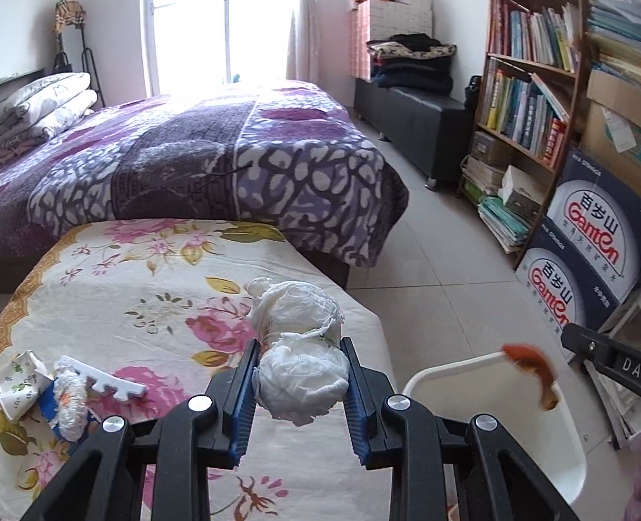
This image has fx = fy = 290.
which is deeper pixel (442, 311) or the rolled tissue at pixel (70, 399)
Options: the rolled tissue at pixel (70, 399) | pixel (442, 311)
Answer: pixel (442, 311)
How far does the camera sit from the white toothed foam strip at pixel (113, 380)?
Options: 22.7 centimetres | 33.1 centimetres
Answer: 22.7 centimetres
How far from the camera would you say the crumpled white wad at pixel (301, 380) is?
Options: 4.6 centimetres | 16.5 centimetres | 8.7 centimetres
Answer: 8.7 centimetres
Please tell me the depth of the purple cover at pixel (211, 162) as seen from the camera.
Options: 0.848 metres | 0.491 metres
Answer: 0.491 metres
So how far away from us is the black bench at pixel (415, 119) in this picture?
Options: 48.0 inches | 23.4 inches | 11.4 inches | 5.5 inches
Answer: 48.0 inches
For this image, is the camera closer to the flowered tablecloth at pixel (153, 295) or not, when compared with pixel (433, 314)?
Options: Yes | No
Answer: Yes
